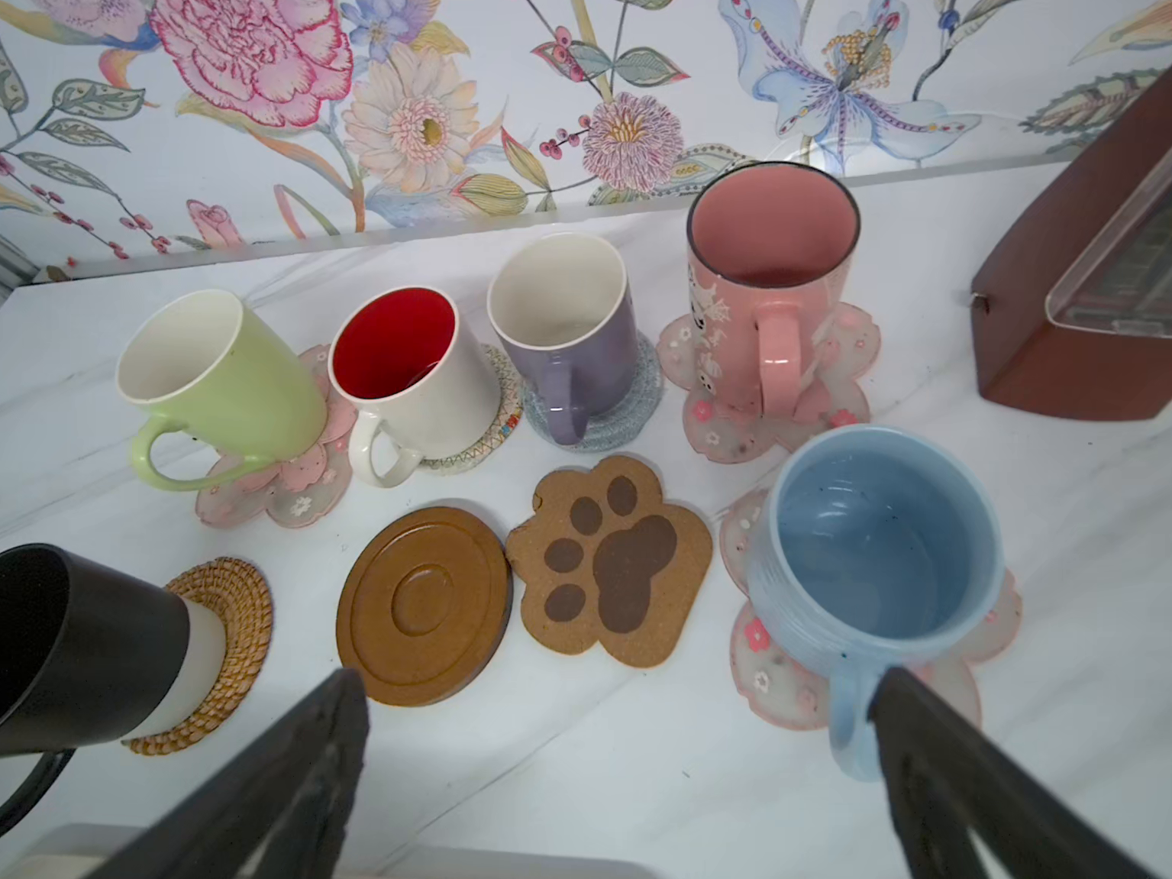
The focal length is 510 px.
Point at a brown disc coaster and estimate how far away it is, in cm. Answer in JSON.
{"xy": [427, 590], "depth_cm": 31.9}
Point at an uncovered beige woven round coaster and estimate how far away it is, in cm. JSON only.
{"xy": [223, 584], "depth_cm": 34.6}
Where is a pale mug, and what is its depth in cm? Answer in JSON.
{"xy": [396, 326], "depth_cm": 34.2}
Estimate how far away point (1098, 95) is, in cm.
41.2
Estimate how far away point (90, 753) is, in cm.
31.1
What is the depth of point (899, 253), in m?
0.392
